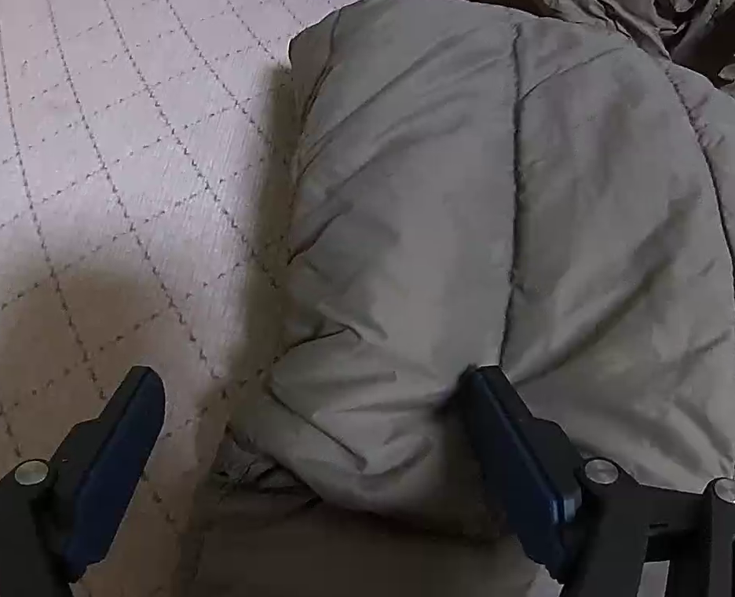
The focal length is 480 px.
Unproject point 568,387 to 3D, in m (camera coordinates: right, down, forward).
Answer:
(0.046, 0.021, 0.102)

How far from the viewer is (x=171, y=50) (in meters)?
0.21

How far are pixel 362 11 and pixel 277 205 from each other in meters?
0.08

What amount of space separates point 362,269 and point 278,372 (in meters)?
0.03

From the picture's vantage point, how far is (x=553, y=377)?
0.10 m

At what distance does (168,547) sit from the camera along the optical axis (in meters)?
0.12

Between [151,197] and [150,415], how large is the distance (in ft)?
0.32

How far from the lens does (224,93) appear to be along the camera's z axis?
204 millimetres

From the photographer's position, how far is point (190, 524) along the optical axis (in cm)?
12.1

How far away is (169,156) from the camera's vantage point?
0.18m

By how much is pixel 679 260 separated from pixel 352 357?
9.4 centimetres

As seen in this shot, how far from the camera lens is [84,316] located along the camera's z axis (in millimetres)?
141

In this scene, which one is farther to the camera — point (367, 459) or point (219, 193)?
point (219, 193)

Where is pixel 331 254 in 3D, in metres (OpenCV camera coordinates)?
(-0.008, -0.010, 0.113)

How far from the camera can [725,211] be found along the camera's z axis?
4.91 inches

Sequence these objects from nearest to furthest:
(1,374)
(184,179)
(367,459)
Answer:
(367,459), (1,374), (184,179)

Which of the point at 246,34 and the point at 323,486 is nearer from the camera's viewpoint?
the point at 323,486

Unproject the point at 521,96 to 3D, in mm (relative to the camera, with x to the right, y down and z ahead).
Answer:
(49, -61, 135)

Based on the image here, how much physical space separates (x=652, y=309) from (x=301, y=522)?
0.329 feet

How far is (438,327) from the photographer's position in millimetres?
106

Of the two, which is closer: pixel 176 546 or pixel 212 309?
pixel 176 546

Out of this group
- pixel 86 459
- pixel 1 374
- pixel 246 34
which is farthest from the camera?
pixel 246 34

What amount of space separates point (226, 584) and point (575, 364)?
96 millimetres
